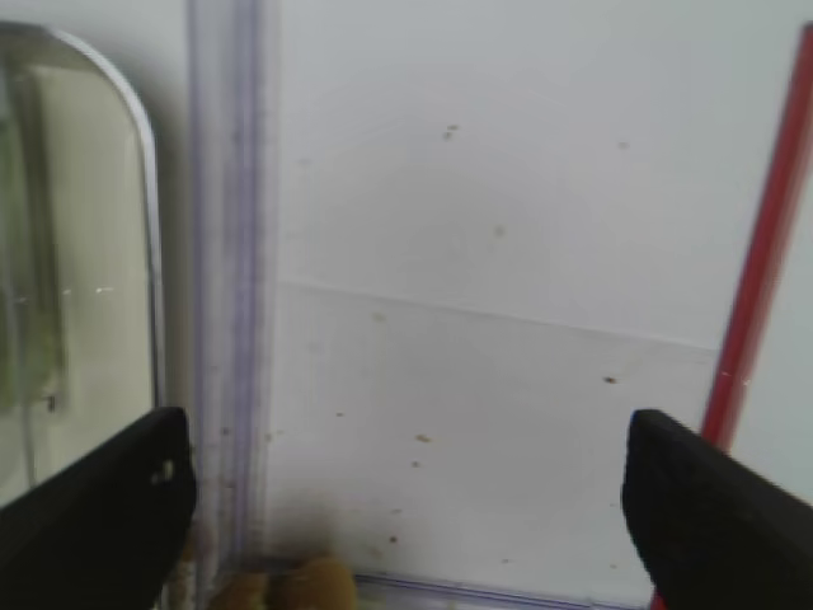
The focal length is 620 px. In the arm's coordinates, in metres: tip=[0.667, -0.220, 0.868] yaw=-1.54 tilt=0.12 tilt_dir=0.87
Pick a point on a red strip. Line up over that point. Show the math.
Red strip: pixel (785, 174)
Spot straight below the gripper: (431, 302)
Error right in the picture: about 0.108 m
Error up in the picture: about 0.044 m
Picture right, in the arm's axes = (cos(yaw), sin(yaw)) = (cos(-1.54), sin(-1.54)) = (0.031, -1.000)
Picture up, in the arm's axes = (-sin(yaw), cos(yaw)) = (1.000, 0.031)
Move = error right * picture right + error up * picture up = 0.108 * (0.031, -1.000) + 0.044 * (1.000, 0.031) = (0.047, -0.107) m
Goal = tip + move = (0.667, -0.220) + (0.047, -0.107) = (0.714, -0.327) m
Distance to move = sqrt(0.047^2 + (-0.107)^2) = 0.117 m
Already lined up (within 0.02 m)? 0.117 >= 0.02, so no
